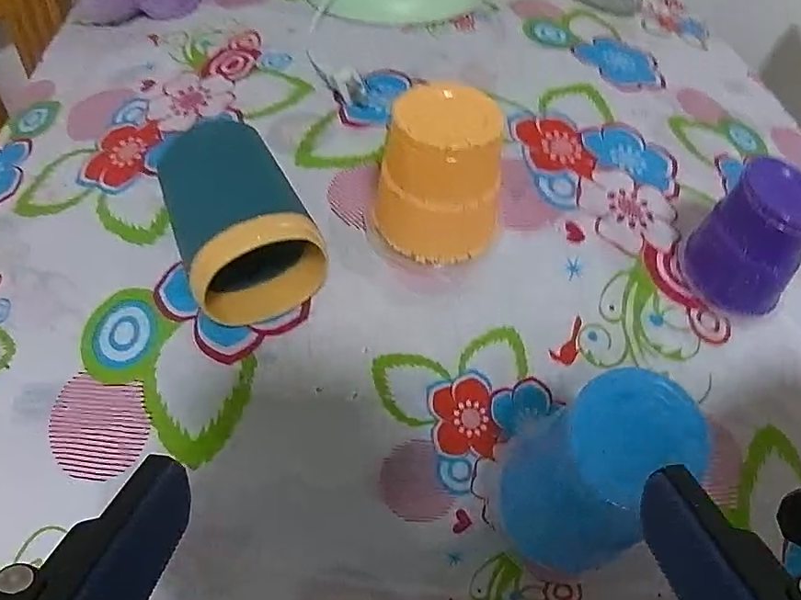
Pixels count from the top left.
Carrying the teal cup near column 240, row 221 to the orange cup near column 440, row 175 means a horizontal move to the right in the frame.
the purple cup near column 755, row 235 is the destination; in depth from the camera, the blue cup near column 603, row 469 goes farther
Which way the blue cup near column 603, row 469 moves to reach the orange cup near column 440, row 175, left or right in the image: left.
From the camera's view, relative to the orange cup near column 440, row 175, the purple cup near column 755, row 235 is on the right.
Vertical direction in the photo, the purple cup near column 755, row 235 to the blue cup near column 603, row 469: down.
Vertical direction in the photo, the blue cup near column 603, row 469 to the teal cup near column 240, row 221: up.
Distance to the camera of the blue cup near column 603, row 469, compared with the teal cup near column 240, row 221: closer.
